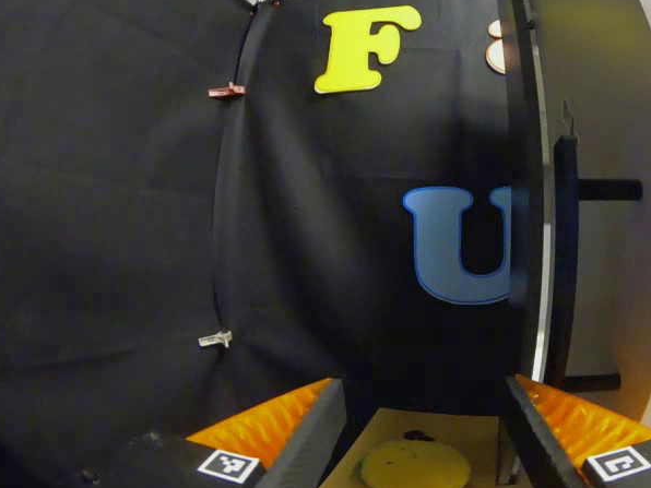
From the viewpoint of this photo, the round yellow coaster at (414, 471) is 507 millimetres away.
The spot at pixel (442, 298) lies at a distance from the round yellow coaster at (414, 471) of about 478 millimetres.
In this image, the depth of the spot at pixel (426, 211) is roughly 806 millimetres.
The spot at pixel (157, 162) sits 696 millimetres from the camera.
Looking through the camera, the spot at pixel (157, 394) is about 651 millimetres away.
